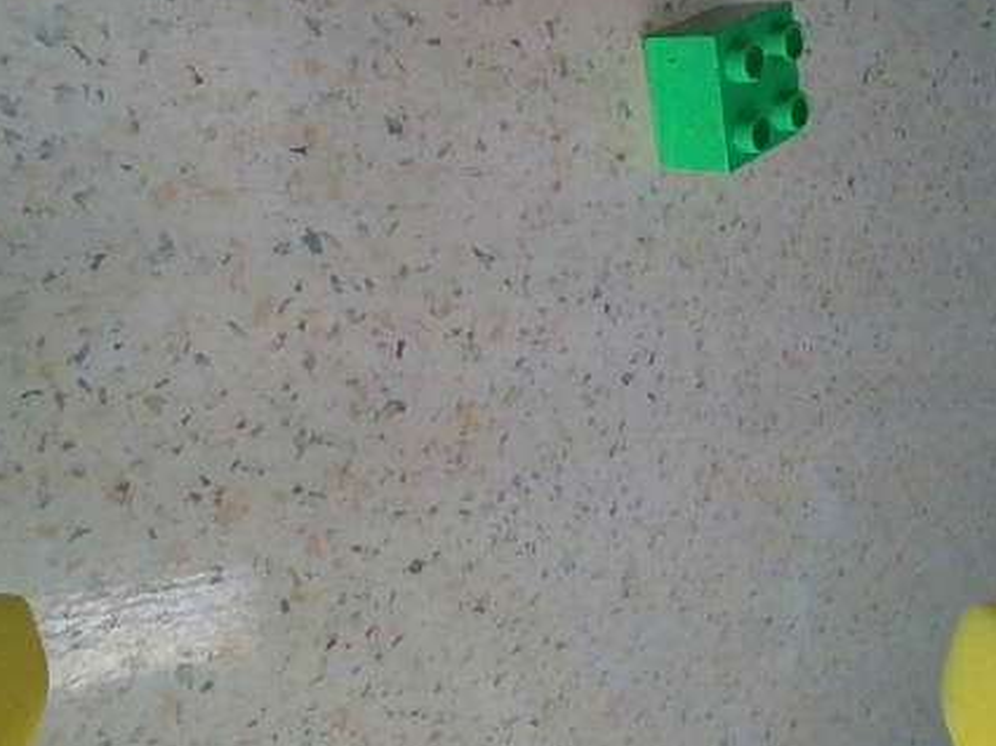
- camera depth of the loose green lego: 19.9cm.
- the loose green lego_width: 3.6cm.
